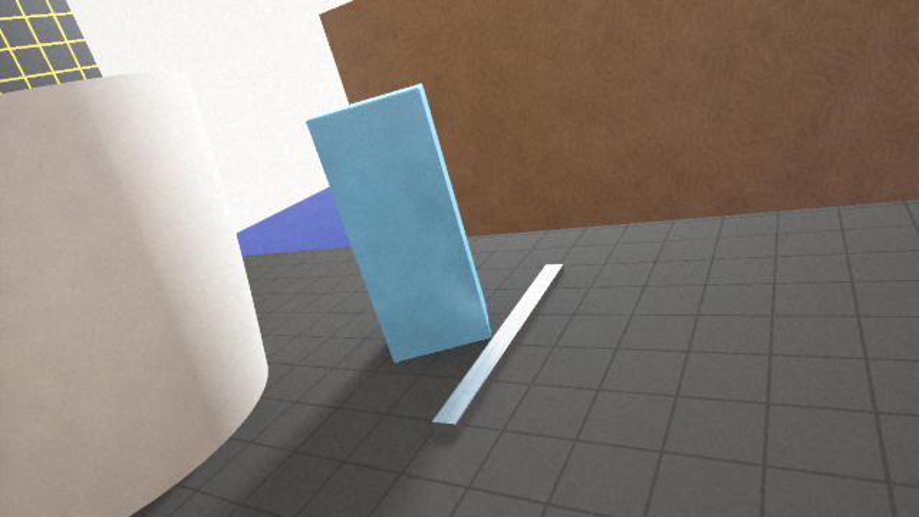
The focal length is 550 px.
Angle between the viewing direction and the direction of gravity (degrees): 70 degrees
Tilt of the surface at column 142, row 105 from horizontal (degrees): 86 degrees
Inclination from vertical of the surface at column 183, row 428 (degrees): 10 degrees
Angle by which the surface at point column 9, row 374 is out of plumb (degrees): 8 degrees
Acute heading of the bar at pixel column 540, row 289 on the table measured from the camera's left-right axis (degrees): 63 degrees
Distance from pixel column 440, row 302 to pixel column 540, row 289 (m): 0.07m
